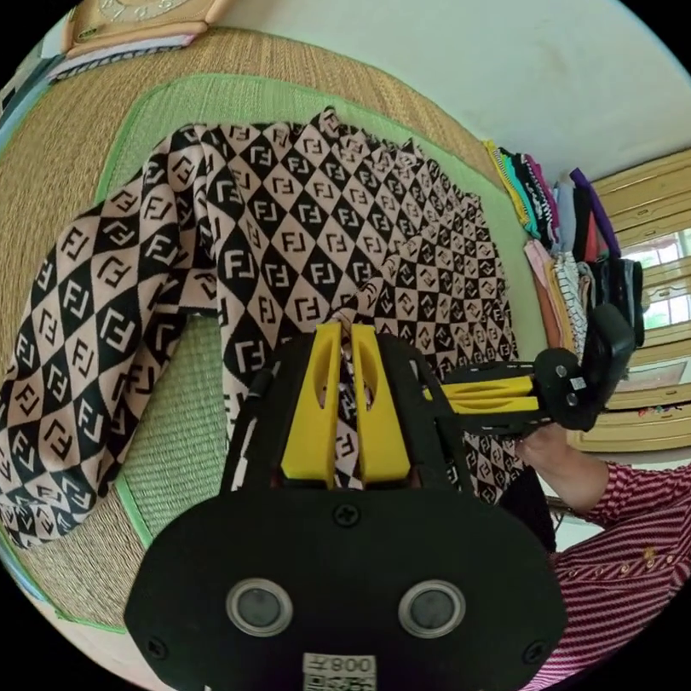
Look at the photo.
Distance (pixel (x=367, y=205), pixel (x=170, y=241)) (inches) ... 9.9
Distance (pixel (x=338, y=249), pixel (x=450, y=134)) (inches) ... 26.4
Distance (pixel (x=210, y=444), pixel (x=287, y=250)) (inches) ... 7.9
measured depth of pixel (x=450, y=134) (inches) ... 20.4
range to pixel (x=170, y=241) (inches) ... 5.9
closer: pixel (x=307, y=475) or pixel (x=287, y=250) ... pixel (x=307, y=475)
estimated depth of pixel (x=210, y=444) (inches) ... 7.3
pixel (x=367, y=205) depth estimate (inches) ... 11.7
